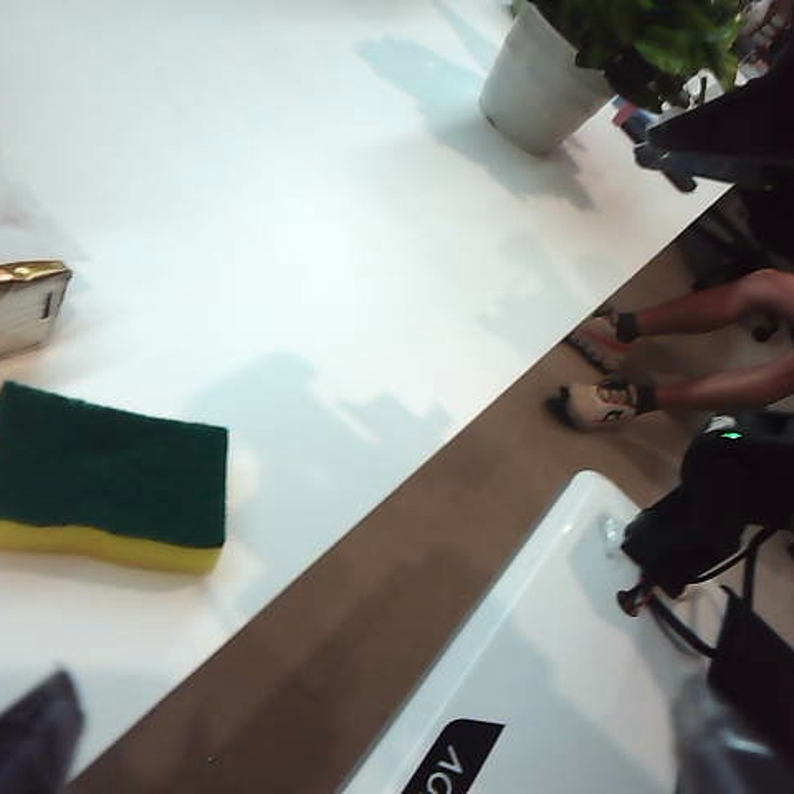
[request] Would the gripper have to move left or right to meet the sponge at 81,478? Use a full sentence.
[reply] To grasp the sponge at 81,478, the jaws have to slide left.
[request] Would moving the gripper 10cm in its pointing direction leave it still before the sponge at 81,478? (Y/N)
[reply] Y
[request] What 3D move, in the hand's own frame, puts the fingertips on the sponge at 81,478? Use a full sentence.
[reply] The gripper should go 15.0cm to the left, 10.8cm down and 20.2cm forward.
